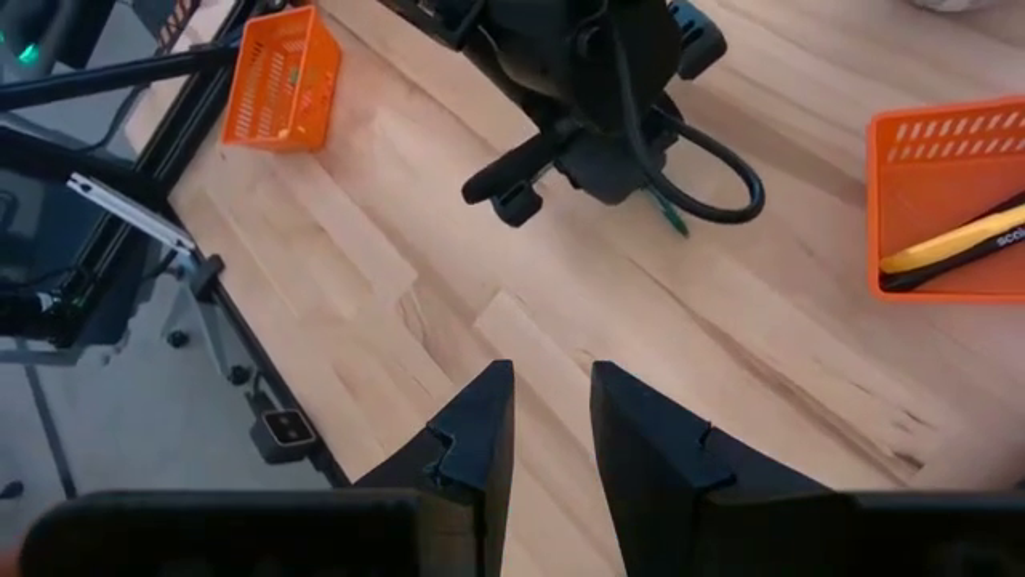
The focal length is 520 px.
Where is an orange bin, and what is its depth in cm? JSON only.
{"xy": [290, 125], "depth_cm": 54.9}
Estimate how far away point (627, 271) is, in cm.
41.4
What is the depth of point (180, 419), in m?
1.863
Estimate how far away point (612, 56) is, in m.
0.231
